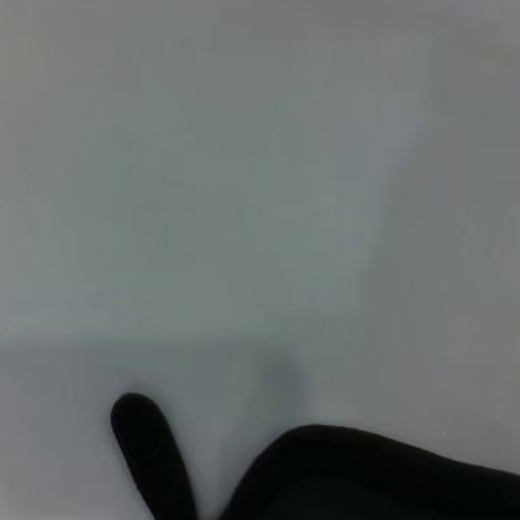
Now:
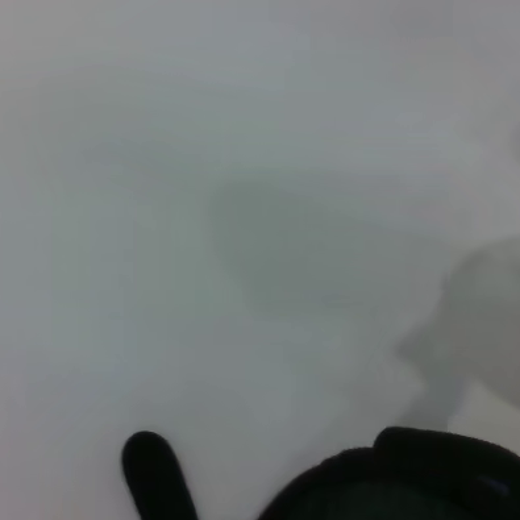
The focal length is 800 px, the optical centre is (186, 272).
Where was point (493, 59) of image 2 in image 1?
out of view
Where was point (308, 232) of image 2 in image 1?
out of view
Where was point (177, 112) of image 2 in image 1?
out of view
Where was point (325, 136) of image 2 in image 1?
out of view
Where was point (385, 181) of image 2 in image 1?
out of view
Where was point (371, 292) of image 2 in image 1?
out of view
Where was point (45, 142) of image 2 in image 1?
out of view
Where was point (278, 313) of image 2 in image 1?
out of view
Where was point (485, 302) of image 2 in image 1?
out of view
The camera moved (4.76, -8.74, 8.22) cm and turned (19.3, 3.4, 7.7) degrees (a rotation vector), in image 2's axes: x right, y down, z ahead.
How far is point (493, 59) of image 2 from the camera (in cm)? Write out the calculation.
Same point in image 1: out of view, so can't triangulate
Depth ≈ 34.2 cm
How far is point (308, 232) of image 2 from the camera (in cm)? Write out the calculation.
Same point in image 1: out of view, so can't triangulate
Depth ≈ 29.4 cm
